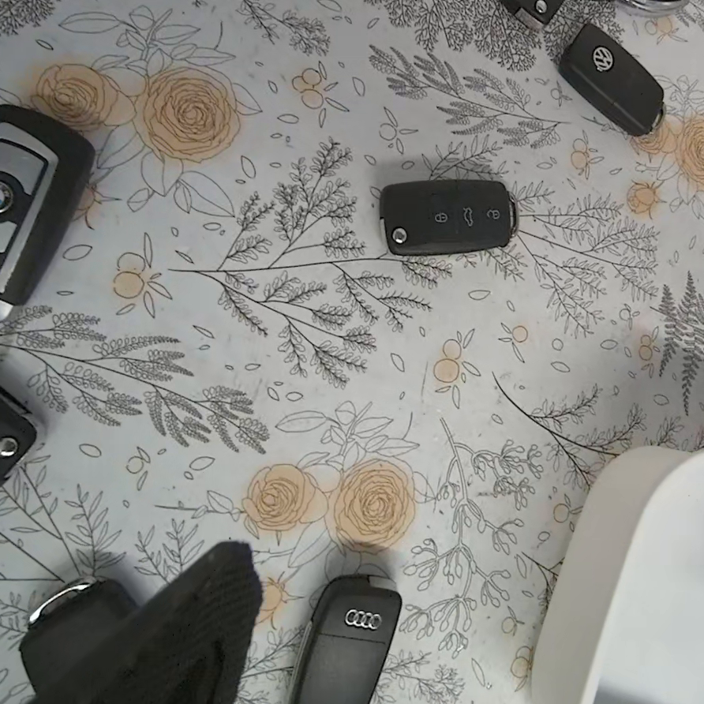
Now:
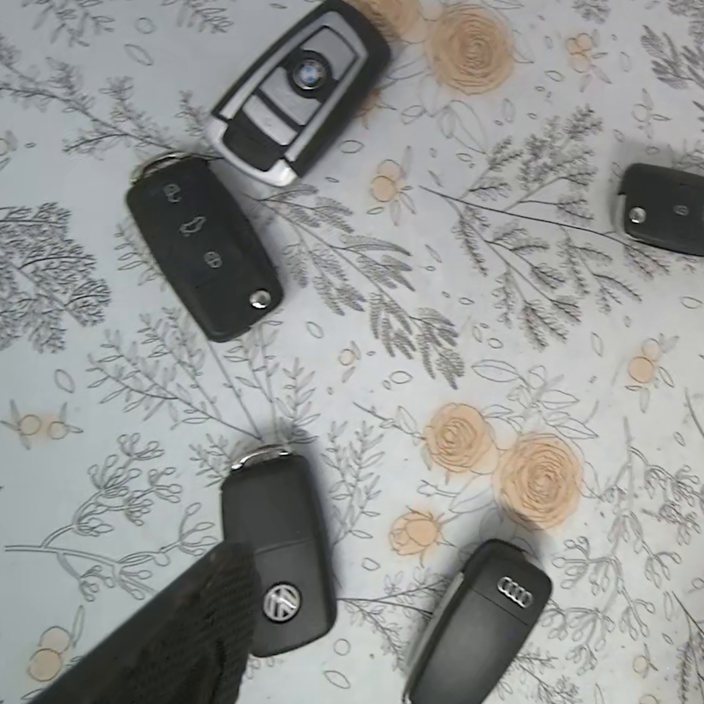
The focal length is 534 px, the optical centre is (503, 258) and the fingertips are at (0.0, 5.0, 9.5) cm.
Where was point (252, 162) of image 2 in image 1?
out of view
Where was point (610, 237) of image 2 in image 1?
[386, 258]
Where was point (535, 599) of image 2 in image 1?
[384, 617]
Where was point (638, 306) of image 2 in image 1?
[430, 314]
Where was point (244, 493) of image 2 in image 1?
[47, 644]
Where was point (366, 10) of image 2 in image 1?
[52, 105]
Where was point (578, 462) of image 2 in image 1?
[407, 475]
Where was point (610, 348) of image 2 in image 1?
[412, 361]
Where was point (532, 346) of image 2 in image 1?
[333, 386]
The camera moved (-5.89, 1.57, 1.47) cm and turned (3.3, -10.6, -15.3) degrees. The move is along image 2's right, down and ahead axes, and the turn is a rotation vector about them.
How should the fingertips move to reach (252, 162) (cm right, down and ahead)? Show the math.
Match in image 1: out of view, so can't triangulate
Depth ≈ 20.8 cm
Right of the camera ≈ -9.8 cm
Down from the camera ≈ -3.5 cm
From the fingertips = (right, down, depth) − fingertips = (-9.8, -3.5, 20.8) − (0.0, 5.0, 9.5) = (-9.8, -8.5, 11.3) cm
Would closing now pinch that exact spot? no
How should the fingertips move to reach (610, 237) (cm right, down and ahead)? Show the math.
Match in image 1: (386, 258)
Lens distortion: small
Corrected for the turn = (386, 258) rotated by (-3.3, 10.6, 15.3) degrees = (485, 271)
Parallax in x = 485 − 610 = -125 px
Pixels from centre = 485 − 503 = -18 px
Depth = (focal length × move right − pixels from centre × move ahead) ÷ parallax = (534 × (-5.89) − (-18) × 1.47) ÷ (-125) = (-3145.26 − (-26.46)) ÷ (-125) = -3118.8 ÷ (-125) = 25.0 cm
Right of the camera = (x − centre x) × depth ÷ focal length = (610 − 503) × 25.0 ÷ 534 = 5.0 cm
Down from the camera = (y − centre y) × depth ÷ focal length = (237 − 258) × 25.0 ÷ 534 = -1.0 cm
From the fingertips = (right, down, depth) − fingertips = (5.0, -1.0, 25.0) − (0.0, 5.0, 9.5) = (5.0, -6.0, 15.5) cm
Would closing now pinch that exact spot? no
